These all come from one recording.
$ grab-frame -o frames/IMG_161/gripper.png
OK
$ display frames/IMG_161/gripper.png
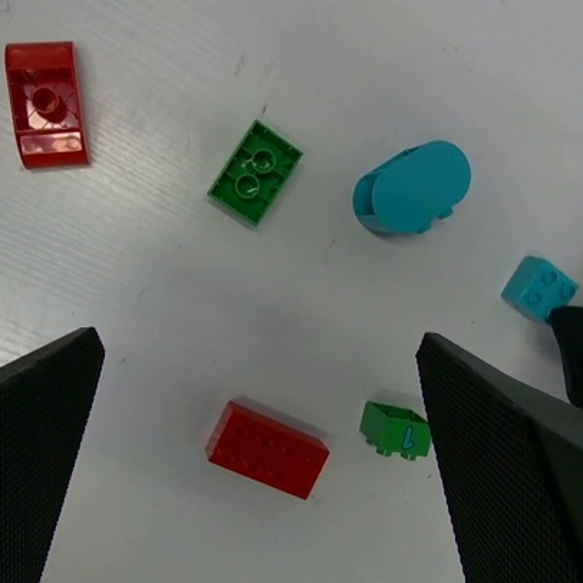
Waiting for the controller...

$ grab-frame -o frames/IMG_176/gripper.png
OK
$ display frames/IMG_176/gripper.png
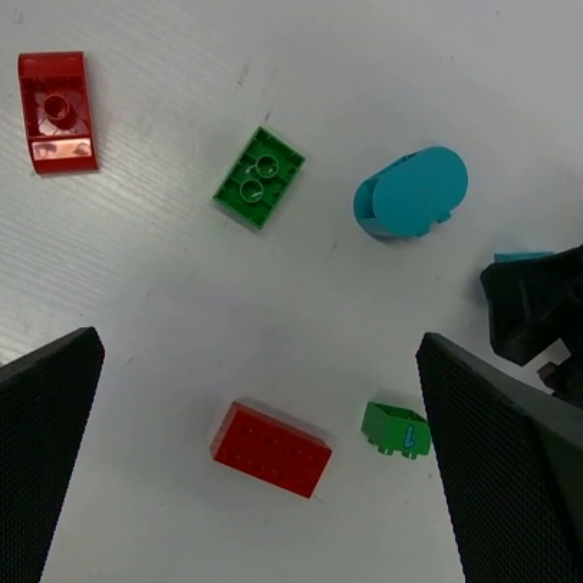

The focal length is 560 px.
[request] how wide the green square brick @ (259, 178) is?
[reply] 3.2 cm.
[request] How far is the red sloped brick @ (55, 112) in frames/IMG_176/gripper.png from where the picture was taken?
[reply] 28.6 cm.
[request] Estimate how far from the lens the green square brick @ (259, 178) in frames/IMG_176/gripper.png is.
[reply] 31.0 cm.
